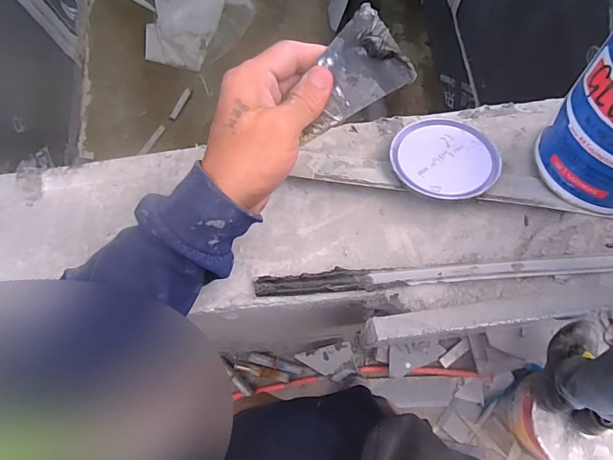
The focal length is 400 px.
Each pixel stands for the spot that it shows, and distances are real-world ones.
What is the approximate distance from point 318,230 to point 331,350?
3.510 ft

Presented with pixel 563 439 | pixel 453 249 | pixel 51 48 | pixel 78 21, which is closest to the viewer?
pixel 453 249

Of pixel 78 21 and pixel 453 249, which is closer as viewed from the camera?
pixel 453 249

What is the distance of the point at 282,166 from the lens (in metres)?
0.256

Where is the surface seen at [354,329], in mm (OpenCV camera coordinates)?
(163, 338, 1352)

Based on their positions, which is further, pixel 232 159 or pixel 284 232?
pixel 284 232

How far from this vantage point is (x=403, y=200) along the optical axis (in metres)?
0.356

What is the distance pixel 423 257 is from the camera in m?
0.341

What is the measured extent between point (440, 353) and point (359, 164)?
3.742ft

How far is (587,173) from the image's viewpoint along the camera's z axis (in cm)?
29.5

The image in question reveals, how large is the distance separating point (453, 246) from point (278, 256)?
0.151 metres

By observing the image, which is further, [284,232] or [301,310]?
[301,310]

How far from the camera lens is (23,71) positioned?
4.483 ft

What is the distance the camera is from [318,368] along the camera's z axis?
134.9cm

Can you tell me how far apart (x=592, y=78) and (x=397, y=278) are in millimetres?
194

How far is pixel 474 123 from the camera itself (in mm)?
369

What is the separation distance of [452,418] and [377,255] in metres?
1.194

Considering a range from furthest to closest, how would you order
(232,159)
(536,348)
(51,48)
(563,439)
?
(51,48) > (536,348) > (563,439) > (232,159)

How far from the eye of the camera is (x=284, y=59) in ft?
0.884

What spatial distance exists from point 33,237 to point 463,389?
131.9 centimetres

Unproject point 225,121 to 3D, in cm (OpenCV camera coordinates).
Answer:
(-4.9, -6.6, 25.1)

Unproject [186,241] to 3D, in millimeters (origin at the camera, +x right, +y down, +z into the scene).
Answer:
(-76, 7, 260)

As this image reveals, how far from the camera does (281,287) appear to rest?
33.7 cm
